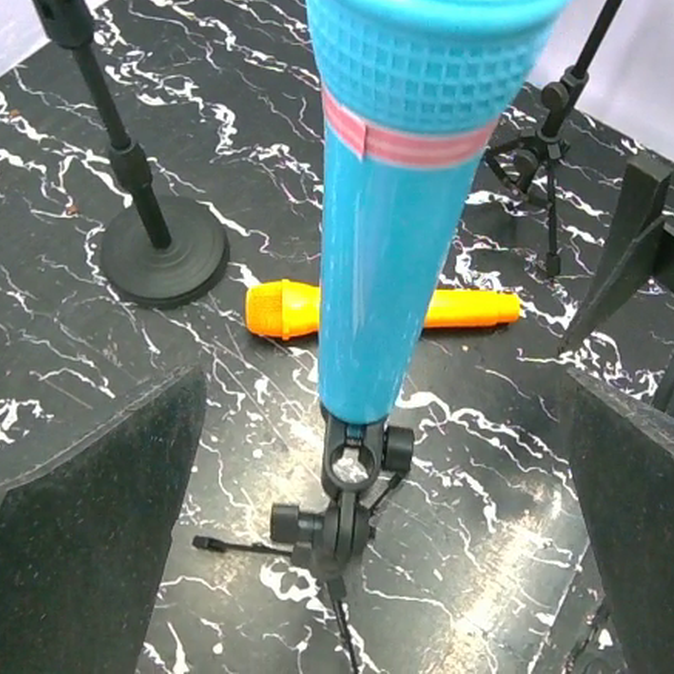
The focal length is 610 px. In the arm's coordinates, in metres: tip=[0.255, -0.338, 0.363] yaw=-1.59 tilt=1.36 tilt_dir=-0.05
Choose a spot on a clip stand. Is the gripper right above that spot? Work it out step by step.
Clip stand: pixel (329, 539)
Going straight down, the gripper lands at: (353, 461)
Offset right in the image ≈ -0.007 m
Offset up in the image ≈ -0.027 m
Image right, in the arm's axes = (cos(yaw), sin(yaw)) = (cos(-1.59), sin(-1.59)) = (-0.019, -1.000)
Image up, in the arm's axes = (-sin(yaw), cos(yaw)) = (1.000, -0.019)
Move = offset right · image right + offset up · image up = -0.007 · (-0.019, -1.000) + (-0.027) · (1.000, -0.019) = (-0.027, 0.008) m
Target = tip + move = (0.255, -0.338) + (-0.027, 0.008) = (0.228, -0.330) m
Distance to move = √((-0.027)² + 0.008²) = 0.028 m
Lined up (within 0.02 m)? 0.028 ≥ 0.02, so no
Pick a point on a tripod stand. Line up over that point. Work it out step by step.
Tripod stand: pixel (539, 150)
Going straight down, the gripper lands at: (353, 461)
Offset right in the image ≈ 0.166 m
Offset up in the image ≈ 0.312 m
Image right, in the arm's axes = (cos(yaw), sin(yaw)) = (cos(-1.59), sin(-1.59)) = (-0.019, -1.000)
Image up, in the arm's axes = (-sin(yaw), cos(yaw)) = (1.000, -0.019)
Move = offset right · image right + offset up · image up = 0.166 · (-0.019, -1.000) + 0.312 · (1.000, -0.019) = (0.309, -0.172) m
Target = tip + move = (0.255, -0.338) + (0.309, -0.172) = (0.564, -0.510) m
Distance to move = √(0.309² + (-0.172)²) = 0.354 m
Lined up to begin with (within 0.02 m)? 0.354 ≥ 0.02, so no
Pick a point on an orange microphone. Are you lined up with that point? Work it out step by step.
Orange microphone: pixel (281, 307)
Going straight down, the gripper lands at: (353, 461)
Offset right in the image ≈ -0.044 m
Offset up in the image ≈ 0.170 m
Image right, in the arm's axes = (cos(yaw), sin(yaw)) = (cos(-1.59), sin(-1.59)) = (-0.019, -1.000)
Image up, in the arm's axes = (-sin(yaw), cos(yaw)) = (1.000, -0.019)
Move = offset right · image right + offset up · image up = -0.044 · (-0.019, -1.000) + 0.170 · (1.000, -0.019) = (0.171, 0.041) m
Target = tip + move = (0.255, -0.338) + (0.171, 0.041) = (0.426, -0.297) m
Distance to move = √(0.171² + 0.041²) = 0.176 m
Lined up (within 0.02 m)? 0.176 ≥ 0.02, so no
